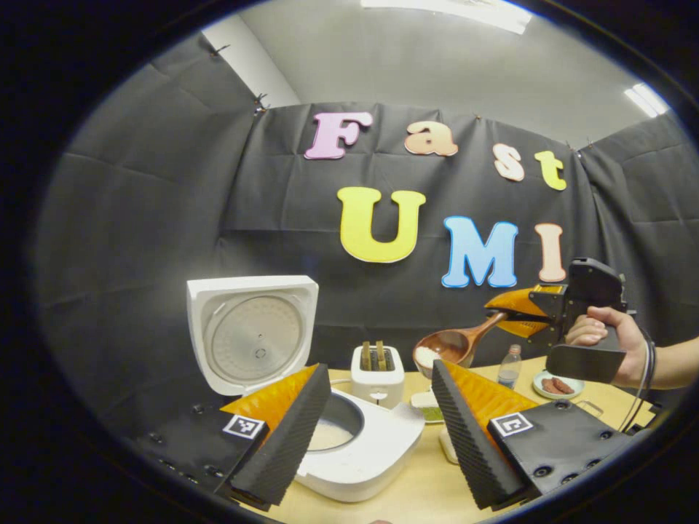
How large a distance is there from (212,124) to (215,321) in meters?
0.973

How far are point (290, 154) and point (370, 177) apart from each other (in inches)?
15.28

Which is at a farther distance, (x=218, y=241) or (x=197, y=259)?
(x=218, y=241)

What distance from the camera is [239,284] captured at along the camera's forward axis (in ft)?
1.034

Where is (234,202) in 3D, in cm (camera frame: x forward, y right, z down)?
(91.4, -51.6, -29.5)

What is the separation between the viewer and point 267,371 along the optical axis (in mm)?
405

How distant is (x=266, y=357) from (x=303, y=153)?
92.9 centimetres

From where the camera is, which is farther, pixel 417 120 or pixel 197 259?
pixel 417 120

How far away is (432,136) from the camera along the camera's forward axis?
2.937ft

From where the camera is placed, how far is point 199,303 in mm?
259

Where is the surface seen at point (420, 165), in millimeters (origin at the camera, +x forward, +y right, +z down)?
(893, 296, -478)

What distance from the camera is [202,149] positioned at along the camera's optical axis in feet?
2.322

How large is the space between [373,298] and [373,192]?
1.564 feet

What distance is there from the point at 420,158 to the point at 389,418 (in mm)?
1041

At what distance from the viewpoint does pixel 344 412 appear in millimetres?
393

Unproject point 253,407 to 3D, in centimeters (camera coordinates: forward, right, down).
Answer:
(8.6, -5.0, 7.9)

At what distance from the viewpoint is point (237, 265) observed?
2.939 ft

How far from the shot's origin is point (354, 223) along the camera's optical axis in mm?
887

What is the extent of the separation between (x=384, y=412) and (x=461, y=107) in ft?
9.859

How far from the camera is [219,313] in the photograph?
0.296 meters

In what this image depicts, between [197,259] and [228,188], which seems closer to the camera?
[197,259]
